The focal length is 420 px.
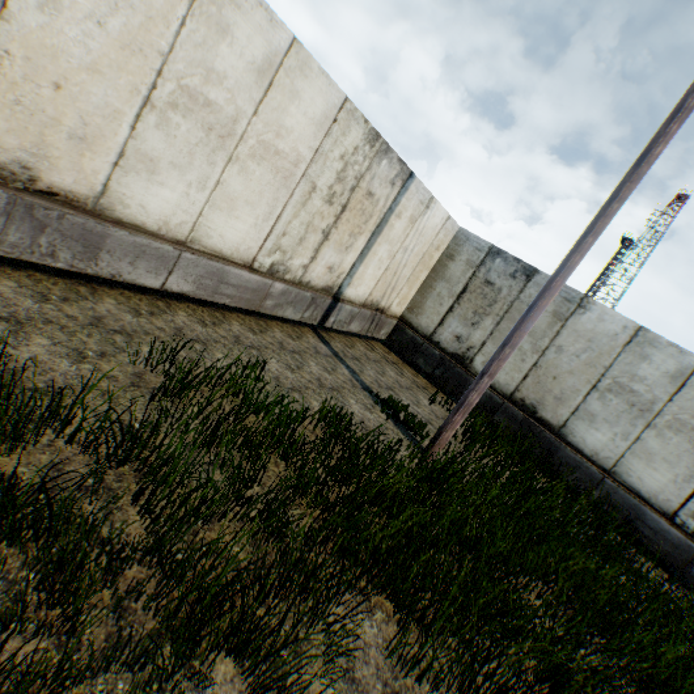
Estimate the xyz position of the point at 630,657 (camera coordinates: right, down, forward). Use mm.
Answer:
(2855, 3102, 4366)

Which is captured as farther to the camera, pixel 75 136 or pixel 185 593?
pixel 75 136

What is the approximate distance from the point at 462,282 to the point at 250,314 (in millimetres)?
5780

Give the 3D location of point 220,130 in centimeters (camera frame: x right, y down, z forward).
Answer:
(-152, -264, 494)

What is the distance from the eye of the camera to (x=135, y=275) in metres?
5.33

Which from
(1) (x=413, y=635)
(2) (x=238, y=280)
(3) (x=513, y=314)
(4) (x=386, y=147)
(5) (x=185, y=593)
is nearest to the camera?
(5) (x=185, y=593)

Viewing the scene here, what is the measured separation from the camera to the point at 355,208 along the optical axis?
751 cm

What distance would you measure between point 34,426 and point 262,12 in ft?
15.3

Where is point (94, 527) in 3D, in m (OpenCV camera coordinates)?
(-1.36, 0.96, 2.38)

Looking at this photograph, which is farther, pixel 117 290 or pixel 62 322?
pixel 117 290

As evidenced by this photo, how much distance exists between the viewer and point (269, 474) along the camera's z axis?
3.93 meters

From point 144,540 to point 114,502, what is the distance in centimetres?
30

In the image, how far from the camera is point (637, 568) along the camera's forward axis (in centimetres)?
718

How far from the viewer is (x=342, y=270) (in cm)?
838

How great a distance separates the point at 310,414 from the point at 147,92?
4.03 meters

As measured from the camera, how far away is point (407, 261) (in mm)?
9987

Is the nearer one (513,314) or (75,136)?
(75,136)

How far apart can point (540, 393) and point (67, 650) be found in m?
9.50

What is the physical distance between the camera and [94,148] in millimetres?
4193

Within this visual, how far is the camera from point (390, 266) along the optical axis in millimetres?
9581

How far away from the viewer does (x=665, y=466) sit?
8.29m

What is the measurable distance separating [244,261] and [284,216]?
0.94 metres

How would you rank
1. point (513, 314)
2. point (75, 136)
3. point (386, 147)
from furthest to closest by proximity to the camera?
1. point (513, 314)
2. point (386, 147)
3. point (75, 136)
